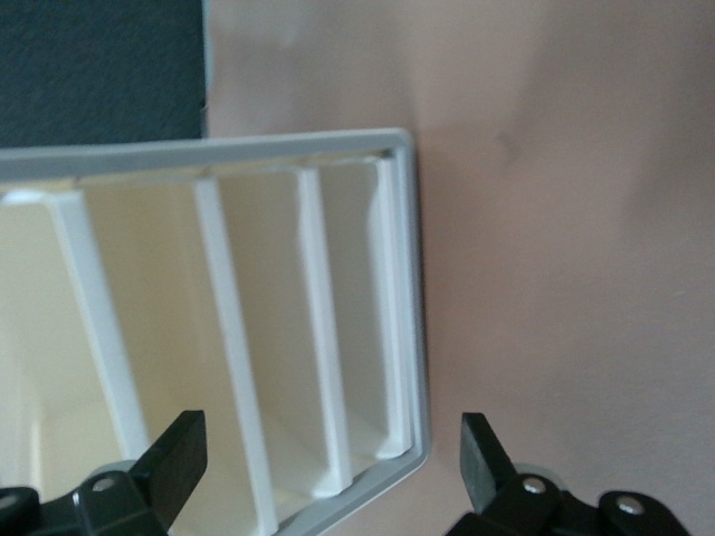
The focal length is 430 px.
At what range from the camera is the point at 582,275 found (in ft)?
0.79

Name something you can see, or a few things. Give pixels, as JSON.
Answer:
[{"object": "drawer", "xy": [223, 369]}]

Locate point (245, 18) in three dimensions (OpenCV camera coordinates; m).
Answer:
(-0.132, -0.291, 0.490)

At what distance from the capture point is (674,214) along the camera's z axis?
200 mm

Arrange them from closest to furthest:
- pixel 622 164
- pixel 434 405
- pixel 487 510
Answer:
1. pixel 487 510
2. pixel 622 164
3. pixel 434 405

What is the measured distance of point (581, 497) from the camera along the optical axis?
0.885 ft

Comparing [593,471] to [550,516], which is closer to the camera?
[550,516]

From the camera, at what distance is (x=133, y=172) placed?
0.693 ft

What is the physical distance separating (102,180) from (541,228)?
23.6 centimetres

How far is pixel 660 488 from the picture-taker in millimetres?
230

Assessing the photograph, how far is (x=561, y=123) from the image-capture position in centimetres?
23.3

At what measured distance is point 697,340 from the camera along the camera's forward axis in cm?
20.3

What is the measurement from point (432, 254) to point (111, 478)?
10.29 inches

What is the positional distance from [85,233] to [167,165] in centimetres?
5.3

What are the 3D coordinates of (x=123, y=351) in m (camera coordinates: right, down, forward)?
(-0.115, 0.038, 0.209)

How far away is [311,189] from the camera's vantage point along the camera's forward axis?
0.28 m

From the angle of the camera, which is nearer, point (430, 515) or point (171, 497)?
point (171, 497)
